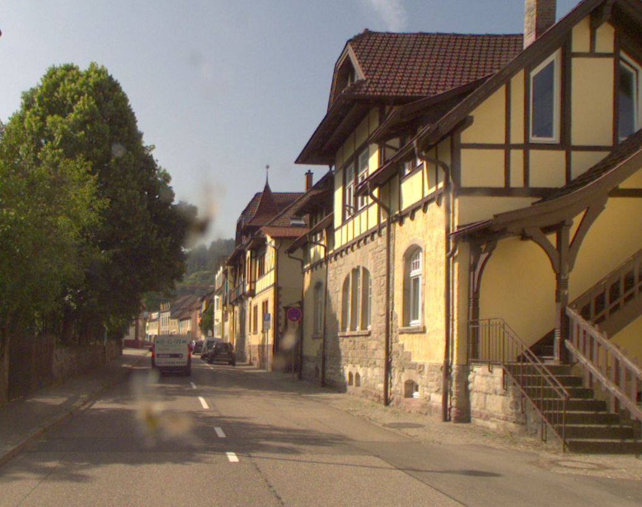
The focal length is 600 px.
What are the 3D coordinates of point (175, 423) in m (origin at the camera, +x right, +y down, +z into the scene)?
(-2.58, 2.96, 10.18)

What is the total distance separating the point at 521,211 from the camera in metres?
11.9

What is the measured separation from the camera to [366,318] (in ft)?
61.2

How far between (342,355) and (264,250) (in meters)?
18.9

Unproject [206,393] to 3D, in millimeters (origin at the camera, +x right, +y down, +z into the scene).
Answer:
(-3197, 3834, 16279)

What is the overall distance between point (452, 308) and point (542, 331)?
1769mm

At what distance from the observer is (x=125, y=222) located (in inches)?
923

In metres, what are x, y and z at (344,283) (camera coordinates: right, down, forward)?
(0.59, 1.01, 20.79)

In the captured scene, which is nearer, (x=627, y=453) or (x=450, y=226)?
(x=627, y=453)

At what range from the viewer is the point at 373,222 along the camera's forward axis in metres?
17.9

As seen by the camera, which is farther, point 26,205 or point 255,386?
point 255,386

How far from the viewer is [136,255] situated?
2454 centimetres

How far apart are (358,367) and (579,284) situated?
268 inches

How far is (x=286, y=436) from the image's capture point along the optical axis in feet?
31.1

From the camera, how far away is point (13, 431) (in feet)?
26.4

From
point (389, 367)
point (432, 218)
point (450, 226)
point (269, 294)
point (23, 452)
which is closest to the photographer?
point (23, 452)

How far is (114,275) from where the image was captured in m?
22.8

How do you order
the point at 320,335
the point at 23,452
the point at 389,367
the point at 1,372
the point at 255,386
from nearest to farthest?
the point at 23,452
the point at 1,372
the point at 389,367
the point at 255,386
the point at 320,335

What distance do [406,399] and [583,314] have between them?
4550 millimetres

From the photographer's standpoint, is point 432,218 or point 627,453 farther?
point 432,218

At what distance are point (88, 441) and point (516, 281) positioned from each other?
354 inches

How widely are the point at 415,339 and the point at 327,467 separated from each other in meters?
7.73

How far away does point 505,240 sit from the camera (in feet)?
43.9
